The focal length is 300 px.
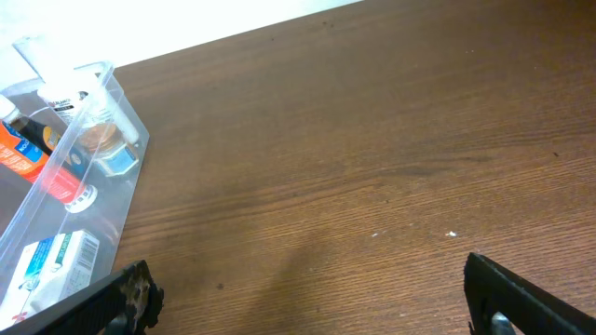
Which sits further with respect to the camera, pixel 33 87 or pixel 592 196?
pixel 33 87

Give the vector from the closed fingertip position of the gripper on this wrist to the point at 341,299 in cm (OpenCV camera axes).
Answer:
(3.2, 5.8, 11.6)

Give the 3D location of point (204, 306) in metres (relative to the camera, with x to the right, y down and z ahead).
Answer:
(-0.069, 0.106, 0.227)

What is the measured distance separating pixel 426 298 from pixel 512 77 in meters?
0.274

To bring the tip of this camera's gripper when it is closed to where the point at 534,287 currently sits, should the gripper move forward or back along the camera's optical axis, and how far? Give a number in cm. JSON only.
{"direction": "back", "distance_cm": 2.5}

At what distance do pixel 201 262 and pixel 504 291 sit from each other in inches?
8.97

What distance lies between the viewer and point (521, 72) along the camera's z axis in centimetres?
33.4

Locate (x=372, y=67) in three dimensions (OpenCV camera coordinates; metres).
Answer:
(0.102, -0.131, 0.397)

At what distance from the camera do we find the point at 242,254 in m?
0.250

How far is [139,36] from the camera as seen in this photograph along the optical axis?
0.541 m

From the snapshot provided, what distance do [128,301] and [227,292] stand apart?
6.52 inches

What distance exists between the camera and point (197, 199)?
0.990 ft

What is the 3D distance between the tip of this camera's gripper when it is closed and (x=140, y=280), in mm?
44

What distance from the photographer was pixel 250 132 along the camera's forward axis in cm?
35.7

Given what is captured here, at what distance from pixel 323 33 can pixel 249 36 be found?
0.458 ft

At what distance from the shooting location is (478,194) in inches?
9.62

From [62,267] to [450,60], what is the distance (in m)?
0.449

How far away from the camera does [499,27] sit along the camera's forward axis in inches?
15.89

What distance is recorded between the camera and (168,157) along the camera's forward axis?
0.357m

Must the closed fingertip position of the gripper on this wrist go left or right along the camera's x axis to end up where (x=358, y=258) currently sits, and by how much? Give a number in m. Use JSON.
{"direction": "right", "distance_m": 0.048}

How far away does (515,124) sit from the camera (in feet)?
0.937

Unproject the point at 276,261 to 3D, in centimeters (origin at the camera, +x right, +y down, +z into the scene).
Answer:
(-1.5, 7.5, 24.0)

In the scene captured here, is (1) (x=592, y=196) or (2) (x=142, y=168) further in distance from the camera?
(2) (x=142, y=168)

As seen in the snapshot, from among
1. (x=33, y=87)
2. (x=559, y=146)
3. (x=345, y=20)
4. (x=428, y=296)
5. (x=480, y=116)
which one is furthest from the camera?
(x=345, y=20)

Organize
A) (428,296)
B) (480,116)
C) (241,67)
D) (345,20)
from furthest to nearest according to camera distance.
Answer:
(345,20)
(241,67)
(480,116)
(428,296)

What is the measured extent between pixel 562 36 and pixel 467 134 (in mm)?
215

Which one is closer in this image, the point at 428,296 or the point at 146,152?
the point at 428,296
